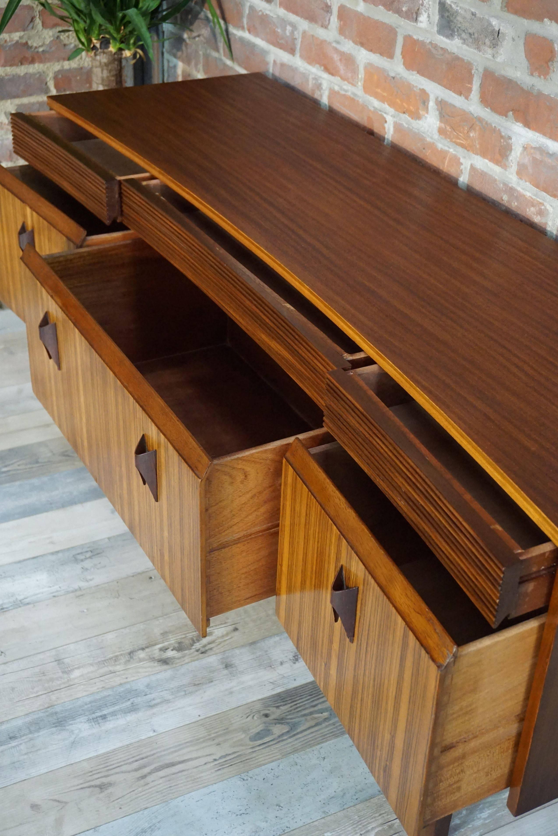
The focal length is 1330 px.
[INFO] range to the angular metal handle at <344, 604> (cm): 180
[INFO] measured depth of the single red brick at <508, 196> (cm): 220
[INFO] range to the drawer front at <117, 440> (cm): 218
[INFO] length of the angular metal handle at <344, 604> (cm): 10
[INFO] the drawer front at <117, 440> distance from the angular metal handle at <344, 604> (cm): 56
